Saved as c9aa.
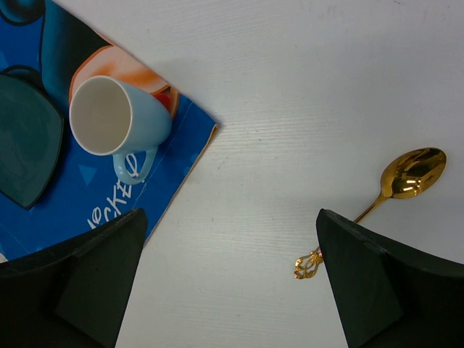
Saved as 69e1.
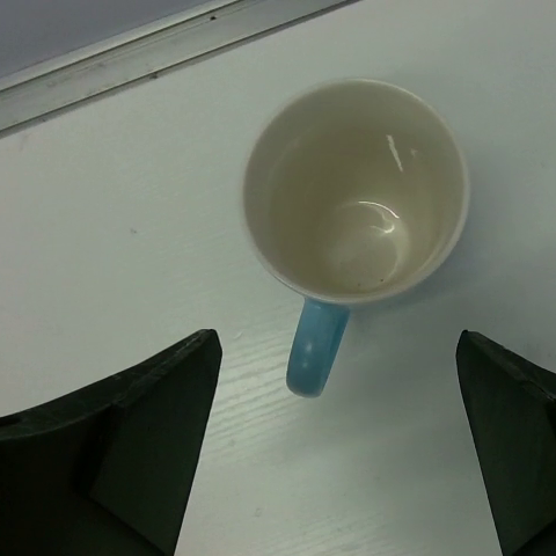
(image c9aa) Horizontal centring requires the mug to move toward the right.
